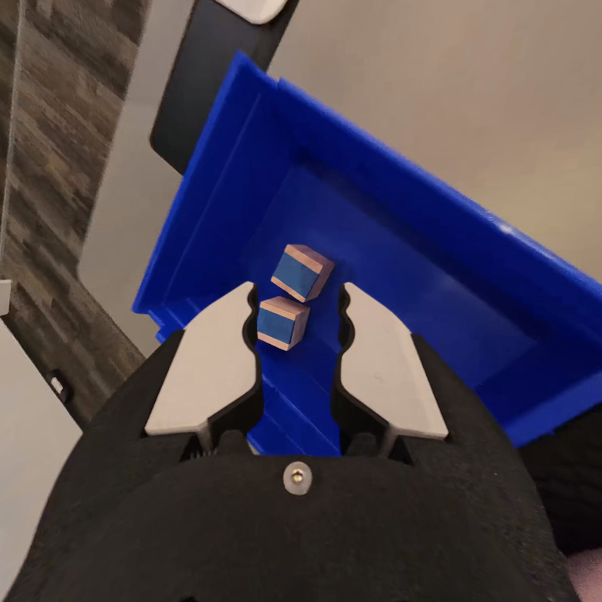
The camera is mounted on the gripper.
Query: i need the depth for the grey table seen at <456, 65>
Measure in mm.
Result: 187
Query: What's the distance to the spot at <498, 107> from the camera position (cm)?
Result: 18.2
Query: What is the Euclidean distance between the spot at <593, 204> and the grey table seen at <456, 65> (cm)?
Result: 13.8
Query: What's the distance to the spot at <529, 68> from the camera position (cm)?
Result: 17.2
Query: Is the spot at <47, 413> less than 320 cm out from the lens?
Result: Yes.
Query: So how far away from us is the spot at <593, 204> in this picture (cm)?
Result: 17.1
